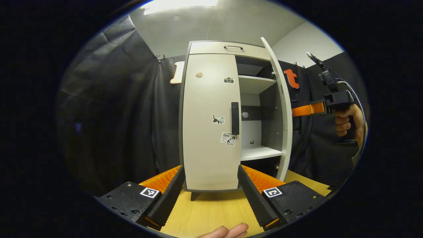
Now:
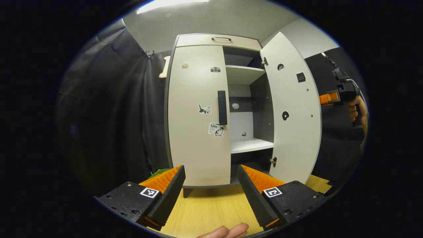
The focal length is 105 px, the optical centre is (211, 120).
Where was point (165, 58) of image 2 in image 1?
[176, 63]
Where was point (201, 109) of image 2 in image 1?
[214, 119]
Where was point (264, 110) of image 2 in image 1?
[273, 119]
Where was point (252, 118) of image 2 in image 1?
[261, 126]
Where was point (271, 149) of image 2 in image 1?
[279, 157]
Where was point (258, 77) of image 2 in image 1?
[268, 87]
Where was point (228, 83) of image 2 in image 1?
[240, 94]
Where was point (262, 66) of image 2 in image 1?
[272, 77]
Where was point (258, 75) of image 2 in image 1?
[268, 85]
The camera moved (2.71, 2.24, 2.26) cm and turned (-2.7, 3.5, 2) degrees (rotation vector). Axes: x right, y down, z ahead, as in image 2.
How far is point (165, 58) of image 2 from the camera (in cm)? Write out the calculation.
In image 1: (176, 63)
Lens distortion: too large to triangulate
Depth by eye ≈ 81.9 cm
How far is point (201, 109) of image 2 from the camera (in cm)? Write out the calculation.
In image 1: (214, 119)
Lens distortion: small
With the camera's turn undone = (214, 119) rotated by (2.7, -3.5, -2) degrees = (207, 114)
Shift in x = 207 - 201 = 6 px, too small to triangulate
Depth by eye ≈ 41.1 cm
